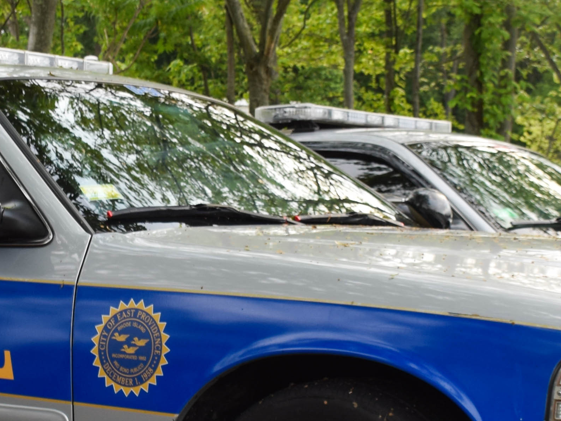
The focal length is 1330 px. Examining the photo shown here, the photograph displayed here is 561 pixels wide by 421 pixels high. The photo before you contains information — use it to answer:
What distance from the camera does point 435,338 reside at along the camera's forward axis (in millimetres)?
2984

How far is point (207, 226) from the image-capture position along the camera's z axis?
3.73m

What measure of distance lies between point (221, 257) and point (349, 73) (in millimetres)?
13596

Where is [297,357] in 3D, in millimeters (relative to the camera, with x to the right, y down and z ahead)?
(40, 357, 3216)

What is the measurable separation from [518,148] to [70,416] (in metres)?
4.68

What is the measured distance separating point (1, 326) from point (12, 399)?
20 centimetres

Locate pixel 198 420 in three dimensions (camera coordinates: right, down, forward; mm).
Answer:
(-206, 529, 3313)

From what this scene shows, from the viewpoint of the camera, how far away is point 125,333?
335cm

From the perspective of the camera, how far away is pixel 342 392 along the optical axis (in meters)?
3.09

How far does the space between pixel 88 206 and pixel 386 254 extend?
0.85 m

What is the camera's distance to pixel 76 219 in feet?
11.7

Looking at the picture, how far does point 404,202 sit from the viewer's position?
673 cm

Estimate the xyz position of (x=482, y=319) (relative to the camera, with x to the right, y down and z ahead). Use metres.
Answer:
(0.45, 0.24, 2.95)

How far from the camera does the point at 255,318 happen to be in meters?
3.18

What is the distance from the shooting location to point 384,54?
22.3 m

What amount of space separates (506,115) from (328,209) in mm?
12573

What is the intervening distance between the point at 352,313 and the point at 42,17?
761 centimetres

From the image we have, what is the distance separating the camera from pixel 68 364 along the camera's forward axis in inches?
134
